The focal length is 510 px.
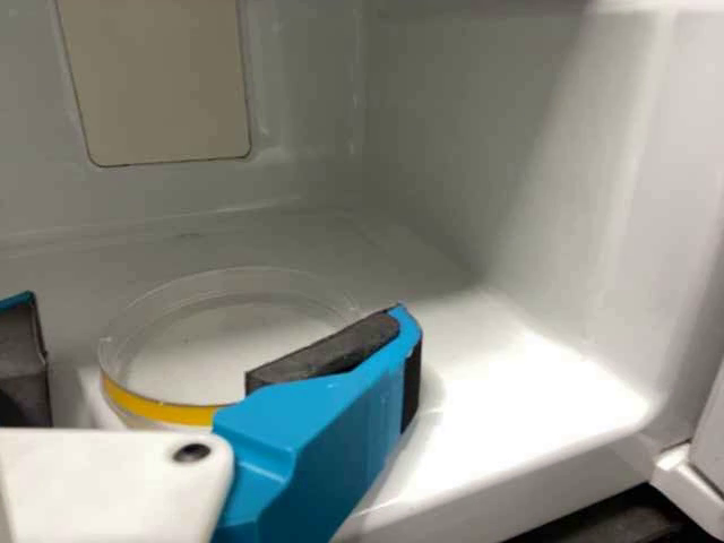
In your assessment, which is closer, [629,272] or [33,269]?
[629,272]

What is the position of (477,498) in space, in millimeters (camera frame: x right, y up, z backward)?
(36, -69, -153)

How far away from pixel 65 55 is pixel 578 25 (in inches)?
10.44

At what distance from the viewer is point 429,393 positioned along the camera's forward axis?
0.618 feet

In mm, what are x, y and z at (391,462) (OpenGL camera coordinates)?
(10, -59, -156)

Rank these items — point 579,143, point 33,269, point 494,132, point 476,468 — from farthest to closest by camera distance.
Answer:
1. point 33,269
2. point 494,132
3. point 579,143
4. point 476,468

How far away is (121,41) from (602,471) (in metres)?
0.317

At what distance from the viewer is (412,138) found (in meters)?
0.309

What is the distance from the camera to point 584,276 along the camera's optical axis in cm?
19.3

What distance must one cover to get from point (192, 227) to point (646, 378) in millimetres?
276

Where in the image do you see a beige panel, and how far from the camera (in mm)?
(153, 80), 309 mm

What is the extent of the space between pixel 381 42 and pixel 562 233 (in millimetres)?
191

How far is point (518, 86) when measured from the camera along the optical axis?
0.213m

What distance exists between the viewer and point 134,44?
296 mm

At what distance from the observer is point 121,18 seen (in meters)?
0.286

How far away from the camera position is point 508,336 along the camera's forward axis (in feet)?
0.737

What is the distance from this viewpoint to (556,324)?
21.1 centimetres

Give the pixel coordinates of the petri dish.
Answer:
(205, 345)

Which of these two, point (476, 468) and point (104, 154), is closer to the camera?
point (476, 468)
